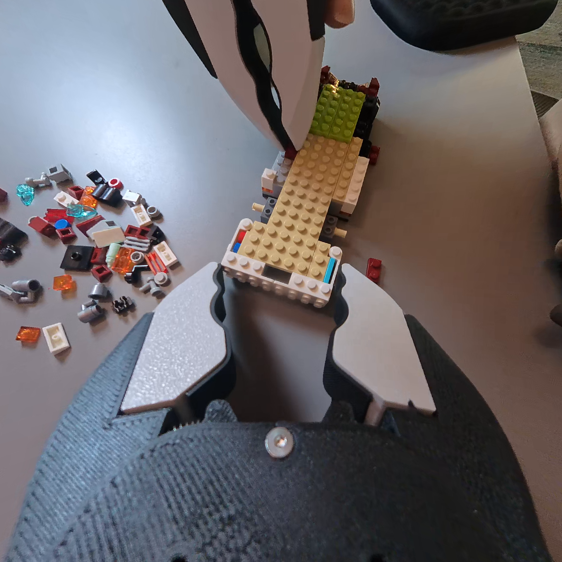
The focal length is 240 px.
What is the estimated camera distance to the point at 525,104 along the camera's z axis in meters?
0.21

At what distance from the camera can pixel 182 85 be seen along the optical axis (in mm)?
207

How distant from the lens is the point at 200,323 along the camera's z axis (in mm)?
85

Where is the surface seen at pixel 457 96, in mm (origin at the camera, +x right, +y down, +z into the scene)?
(159, -166, 213)

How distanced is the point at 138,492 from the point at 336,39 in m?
0.35

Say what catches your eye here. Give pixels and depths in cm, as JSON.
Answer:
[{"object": "long brick model", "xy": [304, 212], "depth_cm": 14.7}, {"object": "grey table", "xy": [152, 91], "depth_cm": 20.4}, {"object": "single dark red plate", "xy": [374, 269], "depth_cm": 15.3}]

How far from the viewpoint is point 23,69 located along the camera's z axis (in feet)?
0.68

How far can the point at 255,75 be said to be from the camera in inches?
5.22

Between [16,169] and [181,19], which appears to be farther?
[16,169]

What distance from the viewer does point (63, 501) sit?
4.4 cm

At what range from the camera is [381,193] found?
0.18 m

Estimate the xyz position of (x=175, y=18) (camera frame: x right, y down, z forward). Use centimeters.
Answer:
(-5.5, -13.8, 12.4)

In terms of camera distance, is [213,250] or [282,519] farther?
[213,250]

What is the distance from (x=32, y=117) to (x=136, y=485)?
283mm

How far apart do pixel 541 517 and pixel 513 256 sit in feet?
0.47

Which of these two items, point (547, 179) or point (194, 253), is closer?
point (194, 253)

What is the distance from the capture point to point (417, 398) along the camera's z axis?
0.206 ft

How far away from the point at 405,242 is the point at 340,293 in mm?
92
